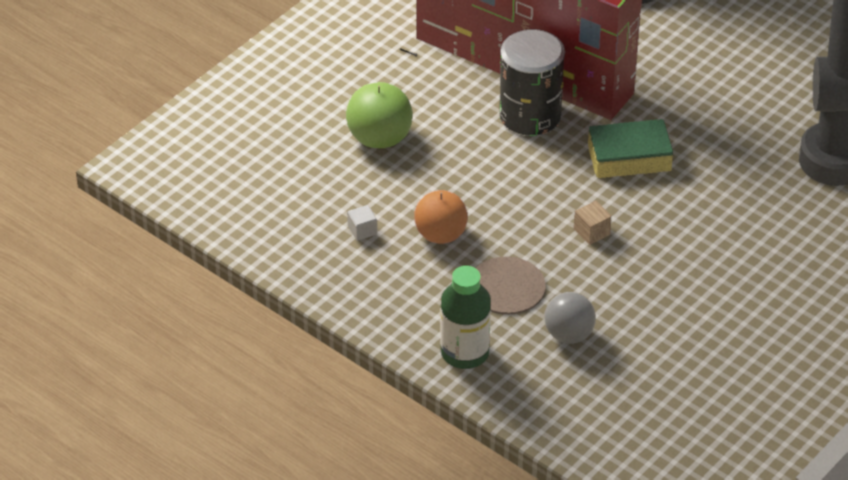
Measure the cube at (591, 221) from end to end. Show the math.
Actual span ≈ 4.2 cm
Opposite edges: (583, 206), (600, 238)
Apparent span = sqrt((600 - 583)^2 + (238 - 206)^2) = 36 px
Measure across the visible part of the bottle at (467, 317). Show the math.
Actual span ≈ 5.3 cm
Opposite edges: (441, 316), (490, 318)
Apparent span = sqrt((490 - 441)^2 + (318 - 316)^2) = 49 px
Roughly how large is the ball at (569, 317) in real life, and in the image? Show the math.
Actual span ≈ 5.5 cm
Opposite edges: (552, 336), (587, 300)
Apparent span = sqrt((587 - 552)^2 + (336 - 300)^2) = 50 px
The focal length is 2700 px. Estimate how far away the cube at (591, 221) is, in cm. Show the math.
Depth = focal length * actual span / apparent span = 2700 * 4.2 / 36 = 315.0 cm
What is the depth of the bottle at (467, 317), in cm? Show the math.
Depth = focal length * actual span / apparent span = 2700 * 5.3 / 49 = 292.0 cm
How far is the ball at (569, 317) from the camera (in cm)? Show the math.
Depth = focal length * actual span / apparent span = 2700 * 5.5 / 50 = 297.0 cm
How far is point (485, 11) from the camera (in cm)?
322.4
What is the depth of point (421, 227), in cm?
305.5
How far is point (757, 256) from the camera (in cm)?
306.8
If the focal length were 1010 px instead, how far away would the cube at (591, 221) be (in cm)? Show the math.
Depth = focal length * actual span / apparent span = 1010 * 4.2 / 36 = 117.8 cm
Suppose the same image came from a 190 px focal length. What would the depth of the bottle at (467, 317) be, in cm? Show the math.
Depth = focal length * actual span / apparent span = 190 * 5.3 / 49 = 20.6 cm
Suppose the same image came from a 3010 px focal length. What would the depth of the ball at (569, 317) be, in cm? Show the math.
Depth = focal length * actual span / apparent span = 3010 * 5.5 / 50 = 331.1 cm
